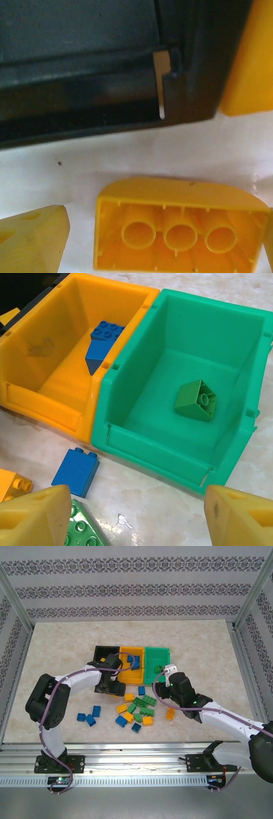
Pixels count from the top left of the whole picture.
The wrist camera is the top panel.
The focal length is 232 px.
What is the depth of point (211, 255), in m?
0.095
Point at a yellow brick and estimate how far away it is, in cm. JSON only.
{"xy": [179, 231], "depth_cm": 8.9}
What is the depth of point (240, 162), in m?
0.105
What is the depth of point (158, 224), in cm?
8.9
